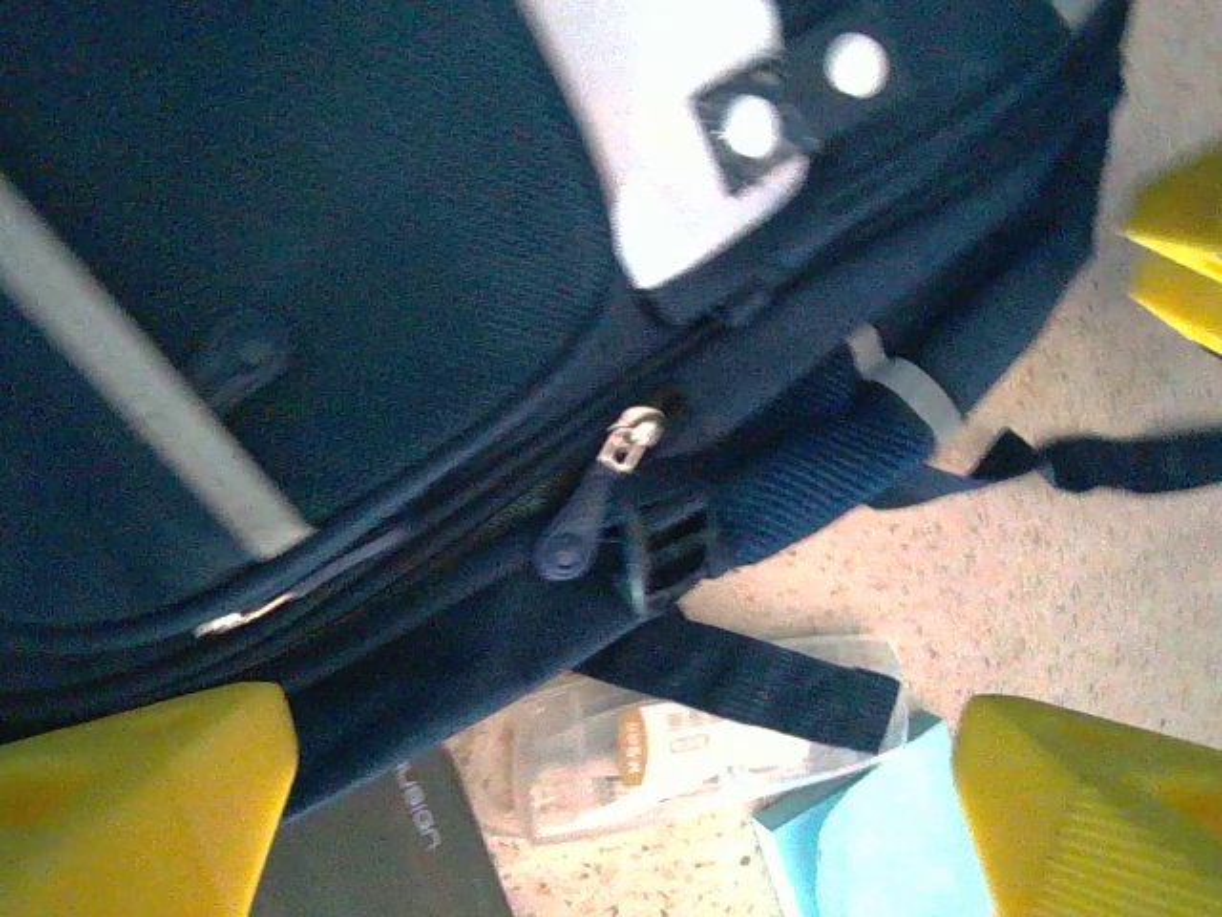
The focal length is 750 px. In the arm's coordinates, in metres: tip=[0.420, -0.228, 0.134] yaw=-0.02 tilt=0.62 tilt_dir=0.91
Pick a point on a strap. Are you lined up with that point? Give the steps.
Strap: at (745, 679)
Spot straight below the gripper: (473, 606)
Error right in the picture ≈ 0.082 m
Error up in the picture ≈ -0.028 m
Picture right, in the arm's axes = (cos(yaw), sin(yaw)) = (cos(-0.02), sin(-0.02)) = (1.000, -0.020)
Picture up, in the arm's axes = (-sin(yaw), cos(yaw)) = (0.020, 1.000)
Move = error right × picture right + error up × picture up = 0.082 × (1.000, -0.020) + (-0.028) × (0.020, 1.000) = (0.081, -0.030) m
Target = tip + move = (0.420, -0.228) + (0.081, -0.030) = (0.501, -0.258) m
Length of the move = √(0.081² + (-0.030)²) = 0.086 m
Lined up (within 0.02 m)? 0.086 ≥ 0.02, so no
